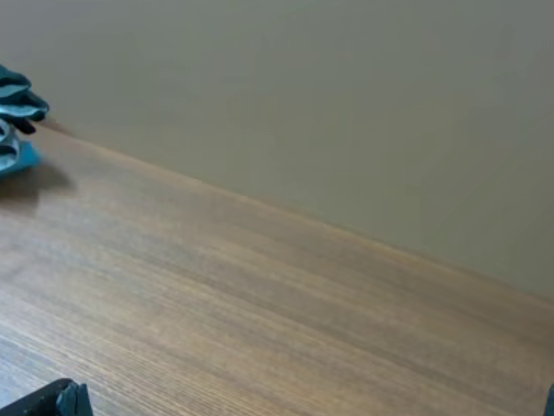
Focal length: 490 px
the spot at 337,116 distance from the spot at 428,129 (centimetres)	11.1
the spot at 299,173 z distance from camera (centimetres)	64.7
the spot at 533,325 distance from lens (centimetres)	50.2
